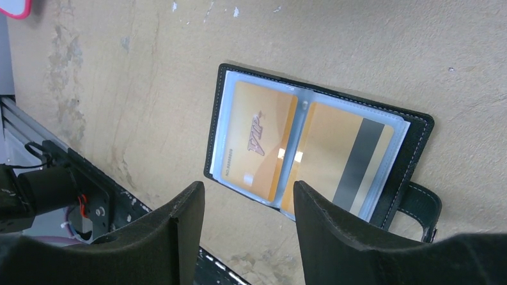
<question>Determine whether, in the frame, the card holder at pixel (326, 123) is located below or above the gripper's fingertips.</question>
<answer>above</answer>
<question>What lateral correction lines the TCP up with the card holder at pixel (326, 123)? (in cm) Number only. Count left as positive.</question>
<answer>-5.2</answer>
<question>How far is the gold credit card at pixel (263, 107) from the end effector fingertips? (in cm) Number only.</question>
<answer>8.0</answer>
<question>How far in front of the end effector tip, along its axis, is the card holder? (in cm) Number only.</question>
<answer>5.2</answer>
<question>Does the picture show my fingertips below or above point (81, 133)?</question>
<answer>below</answer>
